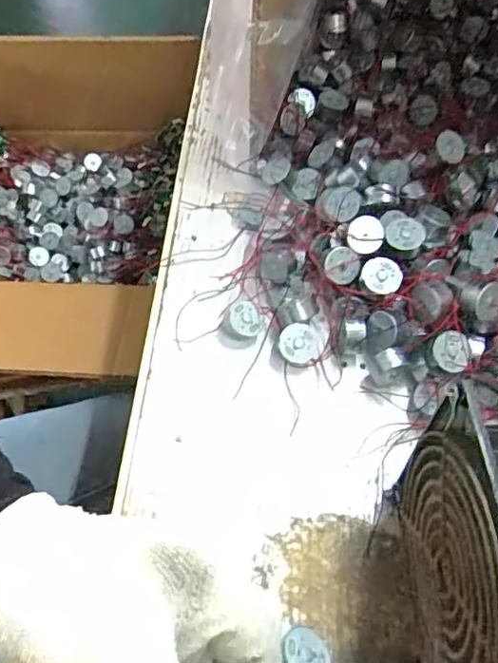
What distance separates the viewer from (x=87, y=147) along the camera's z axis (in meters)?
0.780

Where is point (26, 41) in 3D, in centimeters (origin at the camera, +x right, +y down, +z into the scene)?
(-25.5, -33.2, 66.7)

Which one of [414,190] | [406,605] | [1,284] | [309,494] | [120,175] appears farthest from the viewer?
[120,175]

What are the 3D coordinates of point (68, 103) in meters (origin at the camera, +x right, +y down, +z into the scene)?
(-0.226, -0.286, 0.730)

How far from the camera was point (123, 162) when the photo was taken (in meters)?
0.750

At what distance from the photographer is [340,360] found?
14.53 inches

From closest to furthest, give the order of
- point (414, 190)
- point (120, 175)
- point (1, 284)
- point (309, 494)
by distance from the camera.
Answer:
point (309, 494)
point (414, 190)
point (1, 284)
point (120, 175)

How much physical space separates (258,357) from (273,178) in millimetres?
140

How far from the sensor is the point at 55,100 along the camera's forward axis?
726 mm

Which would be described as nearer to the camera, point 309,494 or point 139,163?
point 309,494

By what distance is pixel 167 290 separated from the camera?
0.399 metres

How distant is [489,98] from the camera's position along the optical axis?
1.597 ft

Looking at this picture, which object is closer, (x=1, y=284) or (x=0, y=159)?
(x=1, y=284)

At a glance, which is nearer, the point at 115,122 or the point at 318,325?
the point at 318,325

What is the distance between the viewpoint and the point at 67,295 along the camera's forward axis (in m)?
0.604

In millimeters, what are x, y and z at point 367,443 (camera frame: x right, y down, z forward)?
(68, 64, 335)

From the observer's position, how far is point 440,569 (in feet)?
0.792

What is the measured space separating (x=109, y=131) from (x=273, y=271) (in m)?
0.483

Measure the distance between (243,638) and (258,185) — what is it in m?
0.318

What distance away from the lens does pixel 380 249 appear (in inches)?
14.42

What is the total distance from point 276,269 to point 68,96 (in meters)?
0.493

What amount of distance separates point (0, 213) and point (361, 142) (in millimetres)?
473

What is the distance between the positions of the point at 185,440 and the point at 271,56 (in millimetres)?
249
